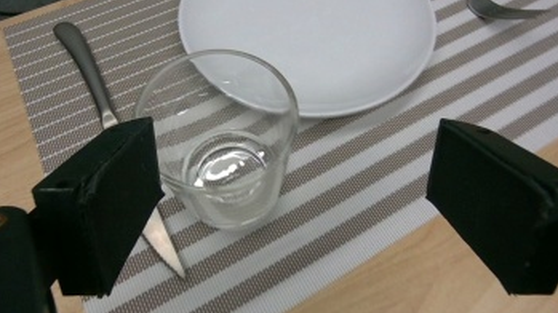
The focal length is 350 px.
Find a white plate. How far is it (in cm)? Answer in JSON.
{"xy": [331, 18], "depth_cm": 28.4}
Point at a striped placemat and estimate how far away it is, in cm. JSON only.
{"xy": [514, 79], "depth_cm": 26.8}
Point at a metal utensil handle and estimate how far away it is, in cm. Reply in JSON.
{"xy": [67, 32], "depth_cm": 27.6}
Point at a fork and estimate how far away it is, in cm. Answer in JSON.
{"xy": [486, 10], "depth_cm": 29.8}
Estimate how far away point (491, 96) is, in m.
0.260
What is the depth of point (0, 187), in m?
0.227
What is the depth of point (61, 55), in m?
0.275
